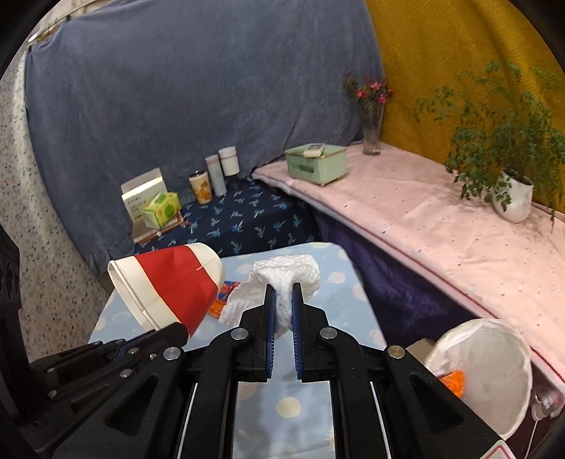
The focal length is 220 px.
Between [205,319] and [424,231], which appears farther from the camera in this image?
[424,231]

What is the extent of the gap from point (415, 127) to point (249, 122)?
0.817 meters

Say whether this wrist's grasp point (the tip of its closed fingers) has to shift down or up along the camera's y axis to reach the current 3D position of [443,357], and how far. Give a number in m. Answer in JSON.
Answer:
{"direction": "down", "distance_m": 0.152}

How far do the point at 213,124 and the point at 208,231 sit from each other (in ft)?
1.622

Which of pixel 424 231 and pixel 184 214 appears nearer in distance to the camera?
pixel 424 231

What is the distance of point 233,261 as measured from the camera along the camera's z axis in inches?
20.93

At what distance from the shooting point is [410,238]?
1.395 ft

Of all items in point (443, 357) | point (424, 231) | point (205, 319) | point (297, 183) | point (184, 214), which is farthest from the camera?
point (184, 214)

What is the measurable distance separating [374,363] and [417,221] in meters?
0.528

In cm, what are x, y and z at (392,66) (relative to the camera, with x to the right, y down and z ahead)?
(51.1, -80.3, 69.6)

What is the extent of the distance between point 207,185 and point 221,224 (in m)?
0.271

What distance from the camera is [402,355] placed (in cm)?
6.4

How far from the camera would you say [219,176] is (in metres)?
0.964

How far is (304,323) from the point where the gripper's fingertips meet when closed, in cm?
4.3

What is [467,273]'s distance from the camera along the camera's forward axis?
12.53 inches

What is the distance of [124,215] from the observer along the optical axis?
31.07 inches

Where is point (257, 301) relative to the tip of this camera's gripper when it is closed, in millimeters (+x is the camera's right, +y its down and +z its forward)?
(-18, 4, 5)

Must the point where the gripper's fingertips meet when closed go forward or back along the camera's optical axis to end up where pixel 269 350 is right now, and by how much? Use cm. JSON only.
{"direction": "back", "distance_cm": 5.6}

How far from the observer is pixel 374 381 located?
0.208 ft

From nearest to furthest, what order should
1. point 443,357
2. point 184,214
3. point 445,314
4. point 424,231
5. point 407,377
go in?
point 407,377 → point 443,357 → point 424,231 → point 445,314 → point 184,214

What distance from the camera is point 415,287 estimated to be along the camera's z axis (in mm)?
616

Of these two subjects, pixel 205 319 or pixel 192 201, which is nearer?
pixel 205 319

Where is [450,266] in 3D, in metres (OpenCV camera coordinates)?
(0.334, 0.058, 0.346)

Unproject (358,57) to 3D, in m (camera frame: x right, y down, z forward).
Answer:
(0.377, -0.905, 0.776)

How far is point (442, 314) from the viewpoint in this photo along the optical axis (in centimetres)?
51.6

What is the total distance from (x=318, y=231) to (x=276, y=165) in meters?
0.376

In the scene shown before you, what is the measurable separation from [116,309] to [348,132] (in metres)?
1.335
